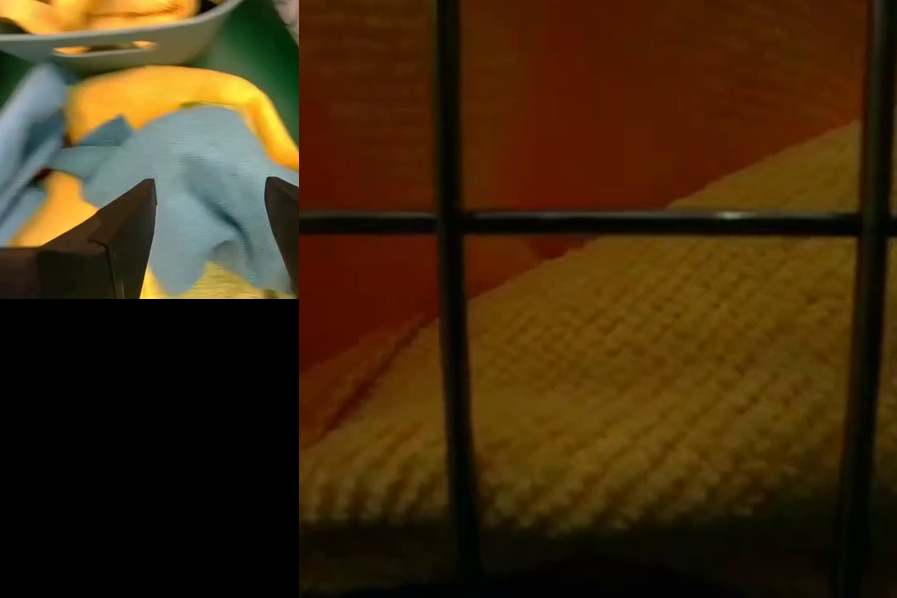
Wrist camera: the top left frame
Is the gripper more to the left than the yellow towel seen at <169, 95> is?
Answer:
No.
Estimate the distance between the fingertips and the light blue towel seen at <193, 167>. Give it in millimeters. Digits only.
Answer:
38
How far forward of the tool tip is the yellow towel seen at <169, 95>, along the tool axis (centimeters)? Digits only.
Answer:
11.9
